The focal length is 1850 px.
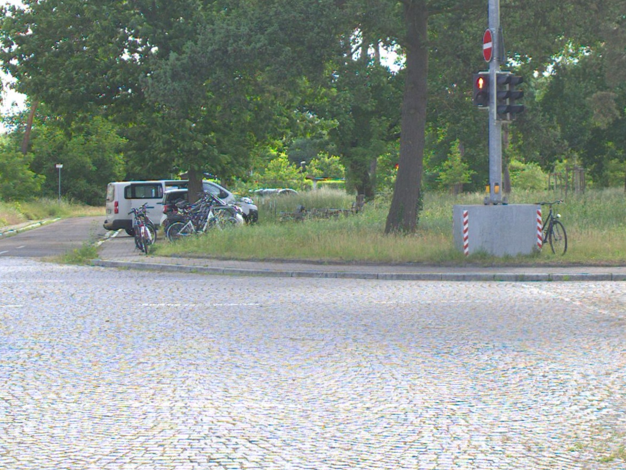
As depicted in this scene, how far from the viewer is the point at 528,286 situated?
26817 mm

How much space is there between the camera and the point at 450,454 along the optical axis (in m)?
10.7

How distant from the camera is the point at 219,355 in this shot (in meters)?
16.4

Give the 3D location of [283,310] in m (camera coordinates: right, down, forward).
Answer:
(-0.35, 0.91, 22.38)

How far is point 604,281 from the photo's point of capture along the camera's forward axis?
28.4 meters

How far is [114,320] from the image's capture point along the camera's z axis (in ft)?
67.7

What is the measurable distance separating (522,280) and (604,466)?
712 inches

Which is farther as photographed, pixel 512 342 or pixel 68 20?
pixel 68 20

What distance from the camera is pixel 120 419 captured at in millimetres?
11850

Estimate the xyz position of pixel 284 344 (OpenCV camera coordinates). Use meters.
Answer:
(-0.27, 1.03, 17.46)

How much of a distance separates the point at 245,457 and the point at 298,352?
246 inches

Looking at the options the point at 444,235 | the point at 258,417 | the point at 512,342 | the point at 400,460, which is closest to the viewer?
the point at 400,460

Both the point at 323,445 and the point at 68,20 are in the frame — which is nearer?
the point at 323,445

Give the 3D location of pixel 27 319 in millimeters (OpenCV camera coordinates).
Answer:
(-3229, 942, 20828)

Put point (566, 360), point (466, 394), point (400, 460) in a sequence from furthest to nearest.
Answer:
point (566, 360), point (466, 394), point (400, 460)

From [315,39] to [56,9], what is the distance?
1722 cm

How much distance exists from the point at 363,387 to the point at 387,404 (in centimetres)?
105

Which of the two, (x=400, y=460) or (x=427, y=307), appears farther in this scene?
(x=427, y=307)

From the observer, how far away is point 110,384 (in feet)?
45.6

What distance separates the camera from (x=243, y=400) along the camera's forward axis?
13.1m

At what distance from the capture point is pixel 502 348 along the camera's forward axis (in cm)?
1727

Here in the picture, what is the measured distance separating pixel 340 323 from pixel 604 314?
11.0 feet

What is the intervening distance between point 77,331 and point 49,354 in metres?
2.65
